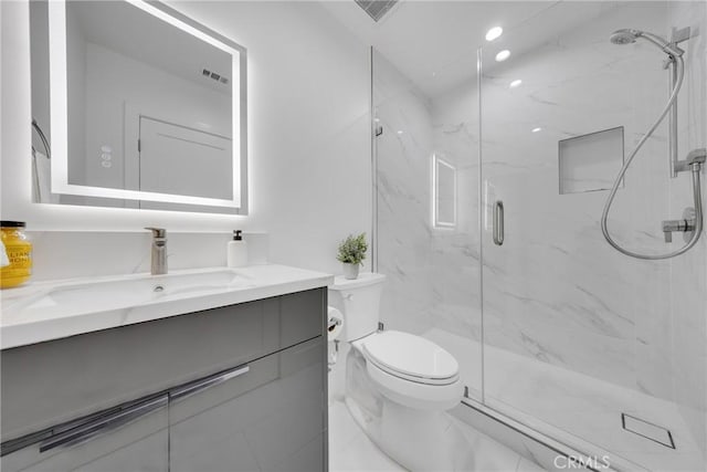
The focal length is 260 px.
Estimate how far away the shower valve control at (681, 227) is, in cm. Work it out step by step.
Edge pixels: (662, 227), (694, 227)
Actual span ≈ 14.4 cm
Apparent span = 694 − 662 = 32 px
Depth = focal length × actual span / apparent span = 260 × 14.4 / 32 = 117.0 cm
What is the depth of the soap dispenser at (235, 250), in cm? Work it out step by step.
Edge pixels: (236, 229), (236, 267)
Actual span ≈ 15.9 cm
Apparent span = 267 − 229 = 38 px
Depth = focal length × actual span / apparent span = 260 × 15.9 / 38 = 108.8 cm
